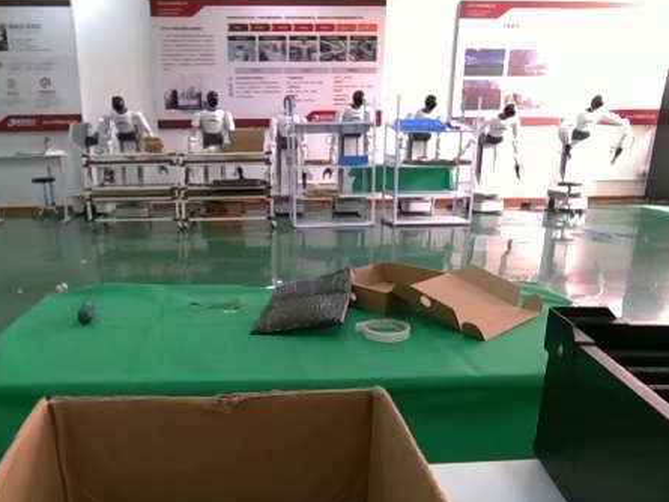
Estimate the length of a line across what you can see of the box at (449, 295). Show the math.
Actual span: about 40.7 cm
Opposite edges: (353, 270), (534, 317)
Span in pixels = sqrt((534 - 353)^2 + (317 - 270)^2) = 187 px
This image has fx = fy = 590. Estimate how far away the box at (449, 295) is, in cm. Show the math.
Depth = focal length * actual span / span in pixels = 590 * 40.7 / 187 = 128.4 cm
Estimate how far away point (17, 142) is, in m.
7.58
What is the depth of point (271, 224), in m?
7.13
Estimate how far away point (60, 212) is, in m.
7.69
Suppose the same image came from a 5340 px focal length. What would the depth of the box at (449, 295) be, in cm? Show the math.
Depth = focal length * actual span / span in pixels = 5340 * 40.7 / 187 = 1162.2 cm
